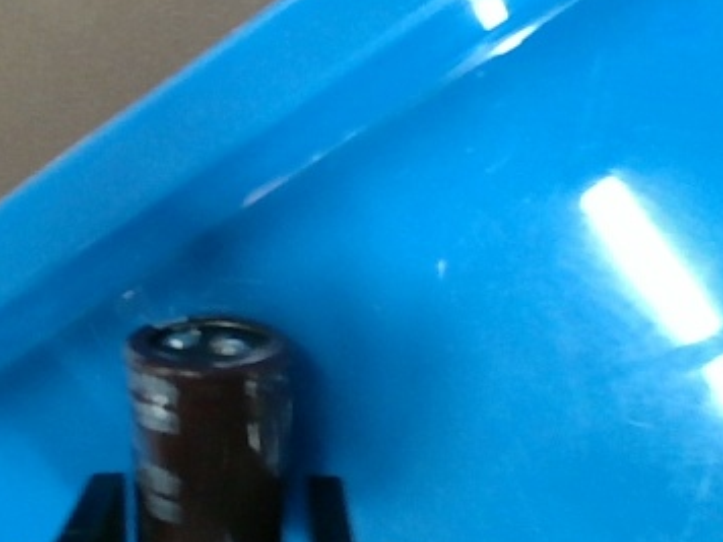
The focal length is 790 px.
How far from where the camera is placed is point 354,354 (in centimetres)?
15.3

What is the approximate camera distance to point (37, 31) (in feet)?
0.467

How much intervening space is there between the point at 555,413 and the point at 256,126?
81 millimetres

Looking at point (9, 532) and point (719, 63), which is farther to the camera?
point (9, 532)

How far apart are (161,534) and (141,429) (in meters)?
0.019

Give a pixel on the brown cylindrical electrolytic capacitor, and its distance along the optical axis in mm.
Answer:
(210,496), 133 mm

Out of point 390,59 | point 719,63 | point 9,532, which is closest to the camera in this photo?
point 390,59

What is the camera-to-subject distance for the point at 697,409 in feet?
0.506

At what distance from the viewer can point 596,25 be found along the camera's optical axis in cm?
13.7

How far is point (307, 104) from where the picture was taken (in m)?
0.115

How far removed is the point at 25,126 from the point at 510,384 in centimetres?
10.6

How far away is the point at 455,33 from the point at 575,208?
0.125 ft

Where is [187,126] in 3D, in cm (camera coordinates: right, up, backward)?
(-2.6, 2.1, -11.4)

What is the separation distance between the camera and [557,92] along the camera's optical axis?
13.9 cm

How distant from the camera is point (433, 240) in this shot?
0.146 m

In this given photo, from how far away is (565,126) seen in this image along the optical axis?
0.463ft

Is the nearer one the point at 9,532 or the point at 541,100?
the point at 541,100

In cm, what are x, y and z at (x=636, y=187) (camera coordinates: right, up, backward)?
(4.8, 1.5, -14.4)
